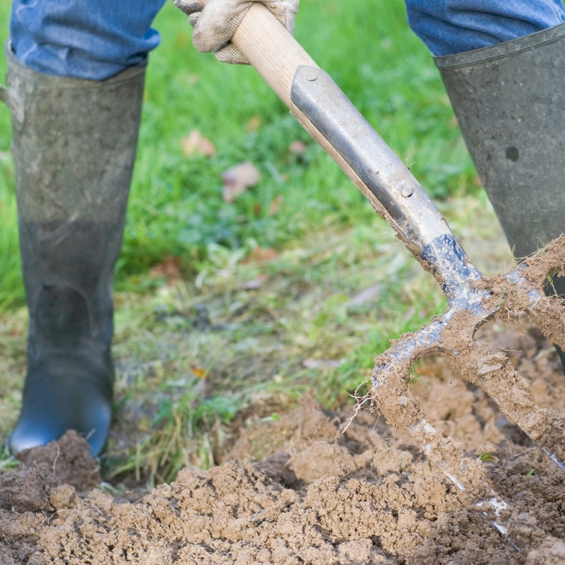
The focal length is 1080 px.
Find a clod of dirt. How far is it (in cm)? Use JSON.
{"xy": [66, 461], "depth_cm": 99.5}
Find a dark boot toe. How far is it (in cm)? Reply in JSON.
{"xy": [63, 405], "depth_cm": 106.9}
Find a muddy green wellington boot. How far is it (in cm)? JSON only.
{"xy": [551, 188], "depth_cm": 92.3}
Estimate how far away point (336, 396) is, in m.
1.102
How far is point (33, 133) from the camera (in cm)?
104.5
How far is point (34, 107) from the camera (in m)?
1.031
